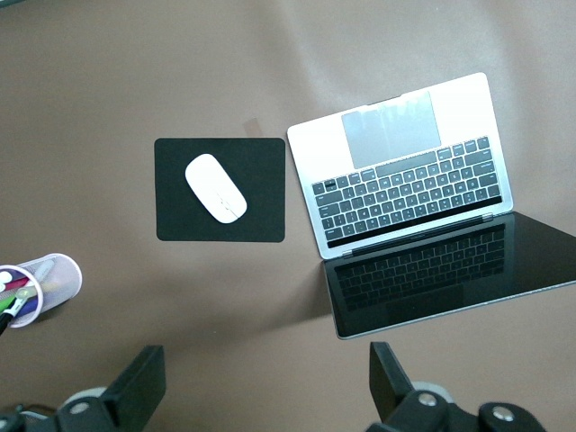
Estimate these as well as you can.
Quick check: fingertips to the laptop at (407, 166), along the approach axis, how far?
36.9 centimeters
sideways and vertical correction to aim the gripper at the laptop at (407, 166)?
right 18.4 centimeters, then up 11.0 centimeters
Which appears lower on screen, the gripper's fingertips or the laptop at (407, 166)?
the gripper's fingertips
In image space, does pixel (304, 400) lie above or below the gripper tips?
below
